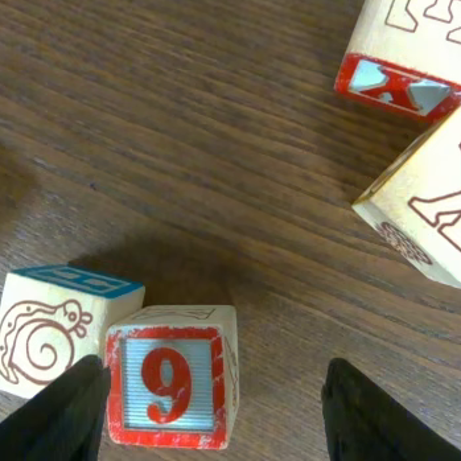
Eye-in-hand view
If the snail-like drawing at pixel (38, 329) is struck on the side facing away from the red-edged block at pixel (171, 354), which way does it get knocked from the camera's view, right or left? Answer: Right.
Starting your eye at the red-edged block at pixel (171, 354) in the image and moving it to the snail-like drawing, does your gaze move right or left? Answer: Left.
